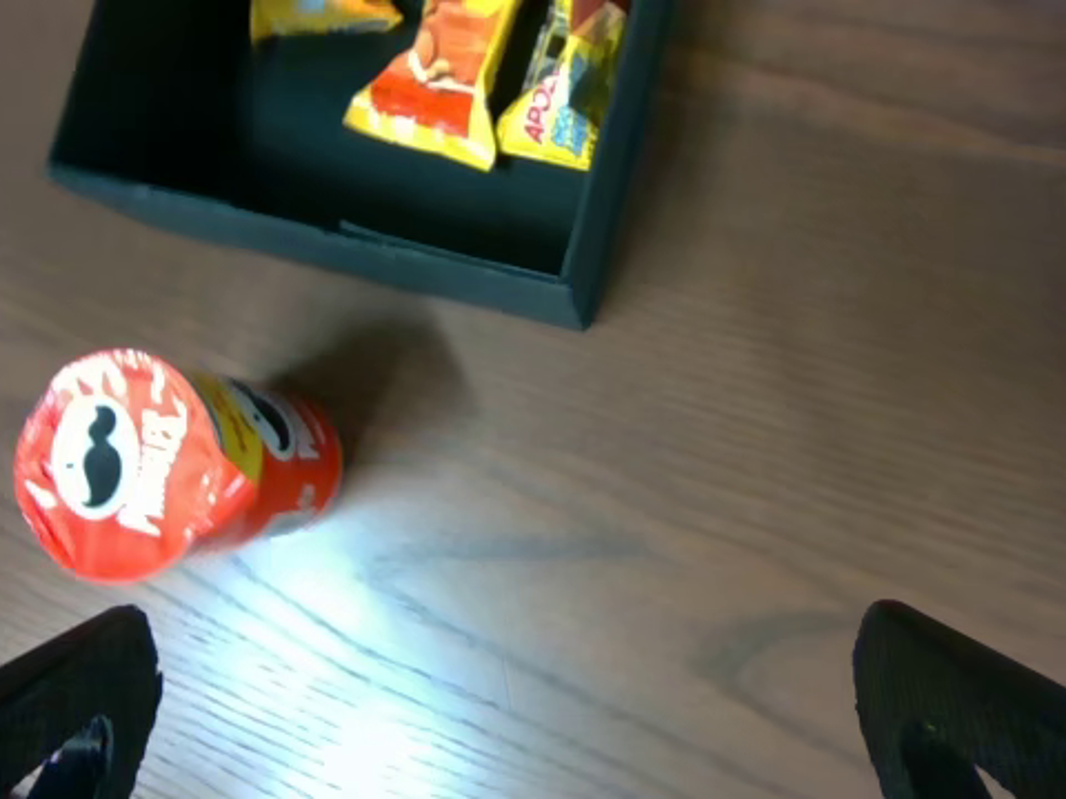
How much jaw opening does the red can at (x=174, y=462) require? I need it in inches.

approx. 2.5 inches

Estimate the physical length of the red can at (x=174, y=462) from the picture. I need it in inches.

approx. 4.0 inches

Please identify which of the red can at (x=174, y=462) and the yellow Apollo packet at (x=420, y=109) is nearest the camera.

the red can

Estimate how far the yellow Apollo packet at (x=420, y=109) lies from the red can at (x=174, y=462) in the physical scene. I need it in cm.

approx. 16.7 centimetres

